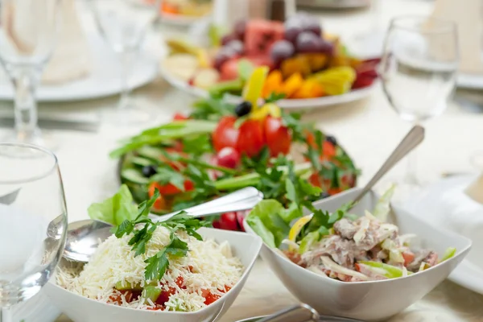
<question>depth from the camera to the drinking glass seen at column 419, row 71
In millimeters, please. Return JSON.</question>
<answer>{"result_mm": 1273}</answer>
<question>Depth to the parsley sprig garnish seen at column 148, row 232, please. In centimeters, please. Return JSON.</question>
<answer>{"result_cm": 94.2}</answer>
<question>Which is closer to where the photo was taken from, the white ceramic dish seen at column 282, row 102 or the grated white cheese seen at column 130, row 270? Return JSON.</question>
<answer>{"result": "grated white cheese"}</answer>
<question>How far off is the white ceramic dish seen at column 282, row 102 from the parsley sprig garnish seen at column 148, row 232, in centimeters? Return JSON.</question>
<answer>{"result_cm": 54.6}</answer>
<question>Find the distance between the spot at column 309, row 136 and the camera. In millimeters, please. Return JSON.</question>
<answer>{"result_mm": 1261}</answer>
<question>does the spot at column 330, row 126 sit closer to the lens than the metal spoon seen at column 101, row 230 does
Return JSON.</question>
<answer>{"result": false}</answer>
